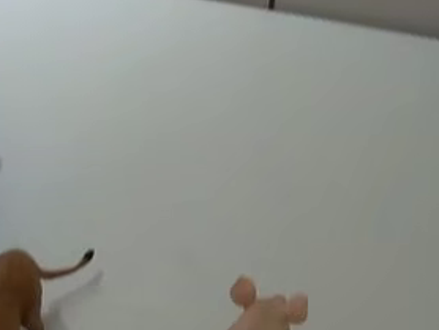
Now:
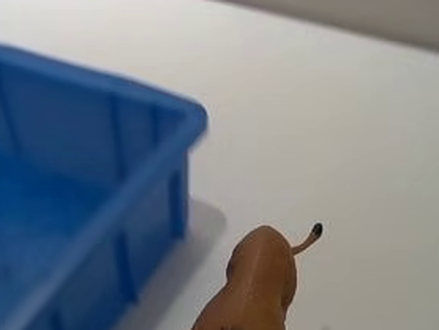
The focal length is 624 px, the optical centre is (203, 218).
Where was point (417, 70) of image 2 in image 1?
[197, 18]
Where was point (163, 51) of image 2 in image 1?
out of view
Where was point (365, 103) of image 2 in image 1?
[145, 50]
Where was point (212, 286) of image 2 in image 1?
out of view
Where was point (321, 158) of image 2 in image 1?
[98, 101]
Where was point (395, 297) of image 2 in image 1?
[152, 212]
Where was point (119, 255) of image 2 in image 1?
out of view
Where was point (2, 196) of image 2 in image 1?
out of view
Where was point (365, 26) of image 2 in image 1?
out of view
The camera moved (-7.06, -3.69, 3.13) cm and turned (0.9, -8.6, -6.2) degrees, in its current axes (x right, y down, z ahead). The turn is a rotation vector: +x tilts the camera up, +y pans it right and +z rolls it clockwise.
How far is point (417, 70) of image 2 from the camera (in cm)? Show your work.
Same point in image 1: (197, 18)
Lens distortion: small
Without the rotation = (197, 18) rotated by (-0.9, 8.6, 6.2) degrees = (312, 32)
Shift in x = 312 - 417 = -105 px
Pixels from centre = 312 - 203 = 109 px
Depth = (focal length · move right - pixels from centre · move ahead) / shift = (624 · (-7.06) - 109 · 3.13) / (-105) = (-4405.44 - 341.17) / (-105) = -4746.61 / (-105) = 45.2 cm
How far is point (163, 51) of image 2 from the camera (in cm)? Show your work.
Same point in image 1: out of view, so can't triangulate
Depth by eye ≈ 47.1 cm
